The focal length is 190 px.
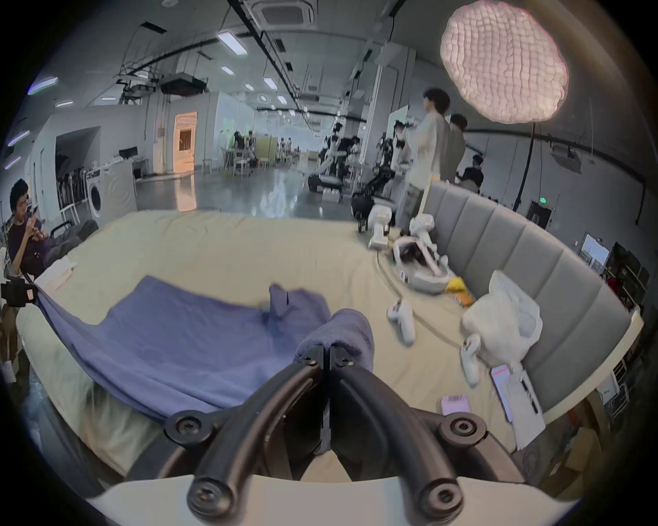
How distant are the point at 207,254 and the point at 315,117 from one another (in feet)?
23.26

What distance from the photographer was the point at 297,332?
40.8 cm

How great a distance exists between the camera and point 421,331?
0.46m

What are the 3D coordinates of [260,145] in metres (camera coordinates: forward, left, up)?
(5.463, 2.282, 3.915)

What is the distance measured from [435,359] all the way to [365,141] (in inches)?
231.67

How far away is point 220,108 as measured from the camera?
442.0 cm

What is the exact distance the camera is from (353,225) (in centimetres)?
106.5

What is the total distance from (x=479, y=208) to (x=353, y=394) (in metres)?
0.84

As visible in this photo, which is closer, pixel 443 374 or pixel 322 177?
pixel 443 374

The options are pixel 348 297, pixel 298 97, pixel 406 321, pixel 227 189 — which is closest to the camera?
pixel 406 321

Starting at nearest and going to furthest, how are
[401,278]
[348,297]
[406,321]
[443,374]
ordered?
[443,374]
[406,321]
[348,297]
[401,278]

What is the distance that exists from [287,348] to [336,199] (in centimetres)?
331.2

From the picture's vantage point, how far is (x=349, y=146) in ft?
11.64

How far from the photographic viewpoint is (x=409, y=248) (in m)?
0.76

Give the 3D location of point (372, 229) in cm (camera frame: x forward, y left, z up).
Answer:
(91.1, -20.7, 16.0)

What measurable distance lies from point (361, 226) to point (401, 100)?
5.95 meters

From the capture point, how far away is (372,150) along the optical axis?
16.111 ft

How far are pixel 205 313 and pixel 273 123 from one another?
24.472 ft

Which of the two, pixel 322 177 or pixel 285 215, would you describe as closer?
pixel 285 215

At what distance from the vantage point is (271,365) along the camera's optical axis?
12.99 inches

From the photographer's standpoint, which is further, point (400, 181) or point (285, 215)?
point (400, 181)

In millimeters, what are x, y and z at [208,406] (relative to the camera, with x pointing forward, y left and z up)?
(227, 204, -242)

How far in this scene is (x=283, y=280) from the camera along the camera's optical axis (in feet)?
1.82
